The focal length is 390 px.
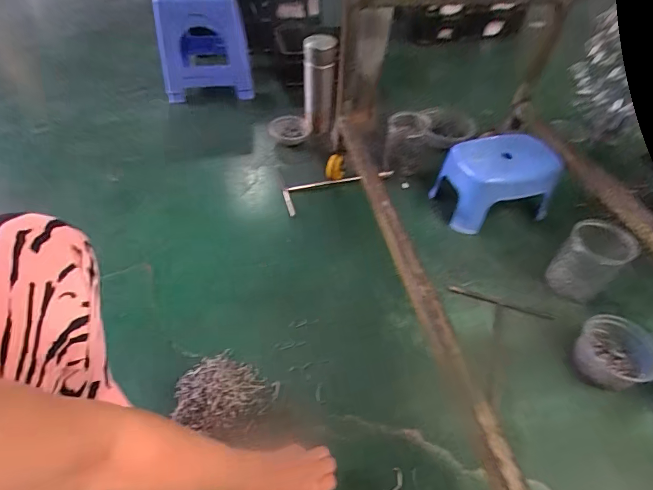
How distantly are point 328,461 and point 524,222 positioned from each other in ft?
2.356

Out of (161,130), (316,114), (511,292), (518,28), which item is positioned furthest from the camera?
(518,28)

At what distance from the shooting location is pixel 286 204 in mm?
932

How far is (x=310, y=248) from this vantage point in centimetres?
85.2

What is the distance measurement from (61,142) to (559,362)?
1373mm

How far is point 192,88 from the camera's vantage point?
1288 millimetres

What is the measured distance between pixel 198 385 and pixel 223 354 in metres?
0.080

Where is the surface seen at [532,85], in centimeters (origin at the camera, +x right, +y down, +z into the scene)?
(52.0, -40.2, 97.4)

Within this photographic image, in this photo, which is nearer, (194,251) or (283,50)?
(194,251)

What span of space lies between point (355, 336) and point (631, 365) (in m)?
0.463

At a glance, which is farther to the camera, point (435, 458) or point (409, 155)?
point (409, 155)

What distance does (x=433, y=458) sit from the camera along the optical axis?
571mm

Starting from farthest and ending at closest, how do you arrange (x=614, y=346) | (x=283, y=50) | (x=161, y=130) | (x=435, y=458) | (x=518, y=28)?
(x=518, y=28)
(x=283, y=50)
(x=161, y=130)
(x=614, y=346)
(x=435, y=458)

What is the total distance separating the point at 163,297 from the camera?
771 mm

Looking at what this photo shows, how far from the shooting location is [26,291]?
34.9cm

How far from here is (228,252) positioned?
2.830 feet

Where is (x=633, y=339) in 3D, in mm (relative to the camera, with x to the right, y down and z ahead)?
(530, 164, 666)

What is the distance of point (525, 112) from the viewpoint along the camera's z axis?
1.031 m

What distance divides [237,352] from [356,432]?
237 millimetres

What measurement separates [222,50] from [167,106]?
0.286m

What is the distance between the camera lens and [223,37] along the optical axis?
46.20 inches

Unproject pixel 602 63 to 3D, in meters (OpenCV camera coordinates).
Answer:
(0.470, -0.309, 0.657)

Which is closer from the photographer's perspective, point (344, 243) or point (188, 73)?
point (344, 243)
